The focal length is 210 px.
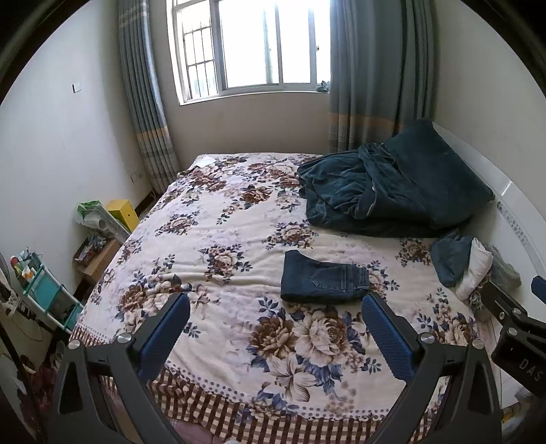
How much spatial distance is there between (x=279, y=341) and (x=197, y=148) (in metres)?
1.824

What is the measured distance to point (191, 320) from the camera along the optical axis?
609mm

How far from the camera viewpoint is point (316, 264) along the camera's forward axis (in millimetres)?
751

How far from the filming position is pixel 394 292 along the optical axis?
0.648m

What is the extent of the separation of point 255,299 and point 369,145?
1.117 m

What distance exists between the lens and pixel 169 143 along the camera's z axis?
169.3cm

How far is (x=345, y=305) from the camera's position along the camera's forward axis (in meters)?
0.637

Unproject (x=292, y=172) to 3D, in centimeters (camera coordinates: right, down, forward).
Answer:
(11.7, -36.0, 127.2)

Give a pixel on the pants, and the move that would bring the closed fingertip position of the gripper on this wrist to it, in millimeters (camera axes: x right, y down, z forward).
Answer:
(324,281), offset (171, 139, 552)

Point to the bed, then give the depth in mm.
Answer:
(221, 239), 889 mm

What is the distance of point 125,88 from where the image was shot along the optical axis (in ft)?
4.147

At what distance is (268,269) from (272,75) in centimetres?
157.5

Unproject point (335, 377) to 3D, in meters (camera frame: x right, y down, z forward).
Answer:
(0.172, 0.410, 0.463)

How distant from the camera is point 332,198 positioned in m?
0.950

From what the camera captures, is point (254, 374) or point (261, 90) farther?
point (261, 90)

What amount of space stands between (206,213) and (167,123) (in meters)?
1.317

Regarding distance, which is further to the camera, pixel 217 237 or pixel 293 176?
pixel 293 176

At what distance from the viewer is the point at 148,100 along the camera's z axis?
4.458ft

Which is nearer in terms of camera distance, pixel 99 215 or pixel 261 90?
pixel 99 215
